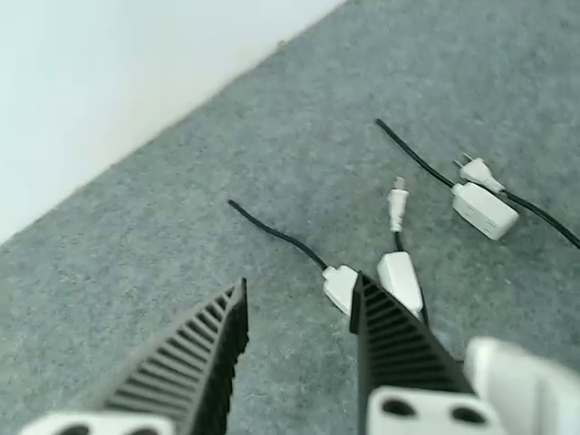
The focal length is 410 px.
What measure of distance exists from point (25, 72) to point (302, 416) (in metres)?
0.372

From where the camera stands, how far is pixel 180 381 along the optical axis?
0.081m

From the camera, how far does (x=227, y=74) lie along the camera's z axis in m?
0.522

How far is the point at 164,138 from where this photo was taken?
0.492 metres

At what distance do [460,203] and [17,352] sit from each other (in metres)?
0.432

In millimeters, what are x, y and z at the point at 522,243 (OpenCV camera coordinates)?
(204, 22, 358)

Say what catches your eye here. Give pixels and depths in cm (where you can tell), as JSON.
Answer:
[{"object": "small two-prong plug", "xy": [396, 198], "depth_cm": 39.0}, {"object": "grey carpet", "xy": [137, 236], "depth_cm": 42.6}, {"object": "thin black lead", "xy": [274, 233], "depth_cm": 40.2}, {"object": "pronged plug", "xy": [470, 169], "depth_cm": 39.8}, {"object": "white block", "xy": [486, 209], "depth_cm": 36.0}, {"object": "black cable", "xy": [412, 151]}]

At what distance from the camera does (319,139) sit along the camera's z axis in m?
0.454

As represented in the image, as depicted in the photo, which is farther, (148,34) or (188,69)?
(188,69)

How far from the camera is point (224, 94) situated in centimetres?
51.5

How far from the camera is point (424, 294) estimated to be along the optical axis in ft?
1.146

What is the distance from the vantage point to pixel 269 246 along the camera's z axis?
39.6 centimetres

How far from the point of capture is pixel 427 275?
35.7cm

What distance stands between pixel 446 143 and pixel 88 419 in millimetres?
422

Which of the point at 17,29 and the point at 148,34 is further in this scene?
the point at 148,34

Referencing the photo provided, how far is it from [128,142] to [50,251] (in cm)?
14.6

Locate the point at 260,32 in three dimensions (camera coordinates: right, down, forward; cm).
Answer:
(-3.5, -23.7, 52.2)

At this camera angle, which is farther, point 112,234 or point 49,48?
point 112,234
